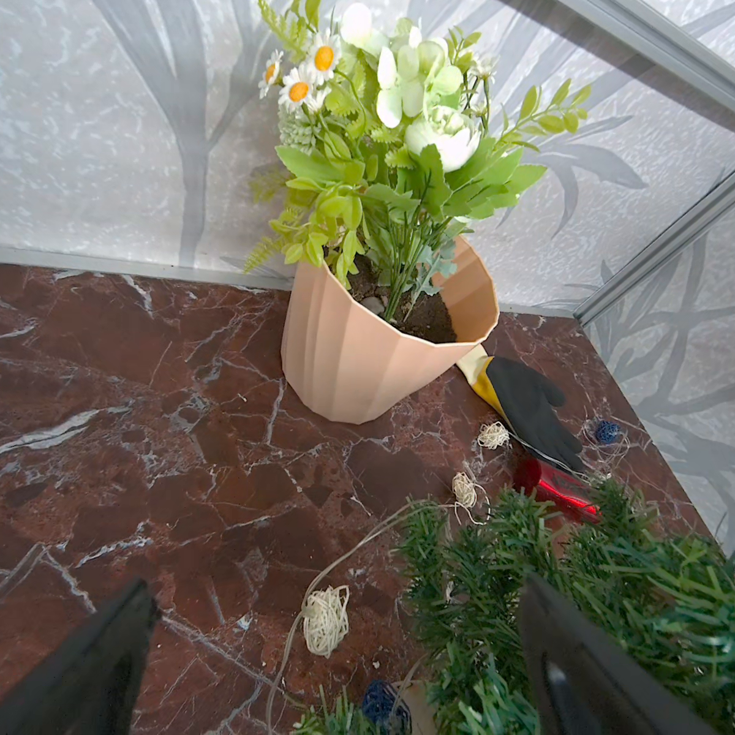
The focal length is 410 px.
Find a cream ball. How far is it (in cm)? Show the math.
Position in the image: (324, 621)
Edge pixels: (302, 620), (348, 620)
Size in the image = 348 - 302 = 46 px
Physical size ~ 4.1 cm
Depth = focal length * physical size / size in the image = 410 * 4.1 / 46 = 36.5 cm
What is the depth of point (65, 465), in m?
0.35
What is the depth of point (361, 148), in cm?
26.6
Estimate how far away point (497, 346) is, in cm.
68.9
